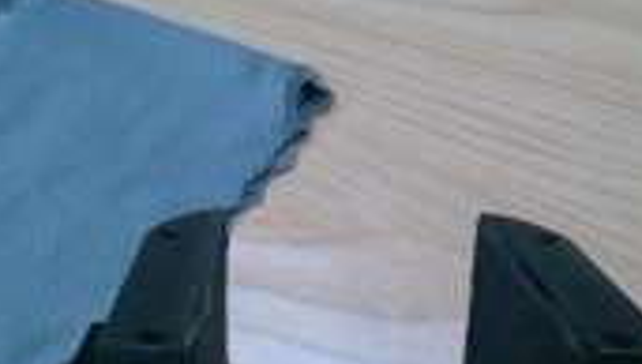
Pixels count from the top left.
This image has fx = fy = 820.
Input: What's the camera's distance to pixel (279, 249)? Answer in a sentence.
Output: The estimated depth of pixel (279, 249) from the camera is 18.9 centimeters.
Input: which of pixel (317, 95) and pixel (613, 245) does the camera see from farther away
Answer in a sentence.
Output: Given pixel (317, 95) and pixel (613, 245), the farther one from the lens is pixel (317, 95).
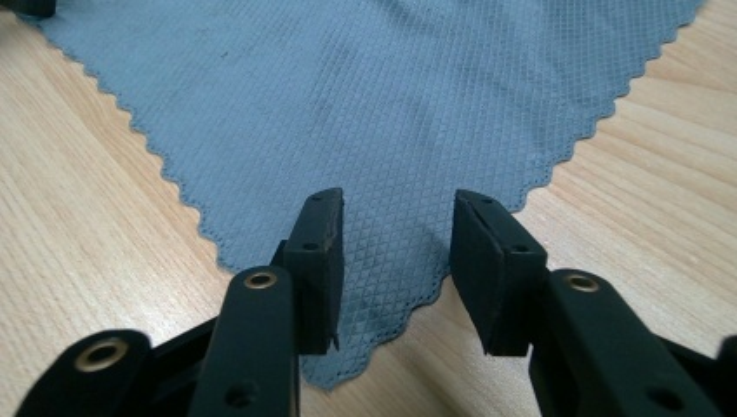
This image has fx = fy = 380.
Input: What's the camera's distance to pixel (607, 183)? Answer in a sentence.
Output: The estimated depth of pixel (607, 183) from the camera is 12.2 centimeters.
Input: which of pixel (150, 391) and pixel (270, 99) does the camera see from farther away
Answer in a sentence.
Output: Given pixel (150, 391) and pixel (270, 99), the farther one from the lens is pixel (270, 99).
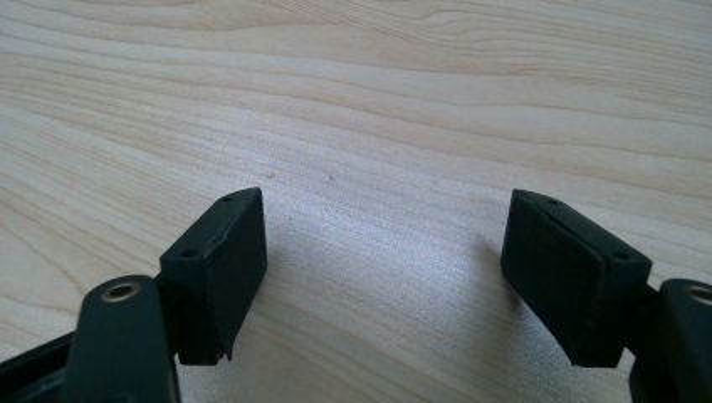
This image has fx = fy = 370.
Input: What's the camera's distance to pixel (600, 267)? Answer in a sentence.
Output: The estimated depth of pixel (600, 267) from the camera is 6.2 centimeters.
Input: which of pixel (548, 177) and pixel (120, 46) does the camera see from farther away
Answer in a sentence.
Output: Given pixel (548, 177) and pixel (120, 46), the farther one from the lens is pixel (120, 46).
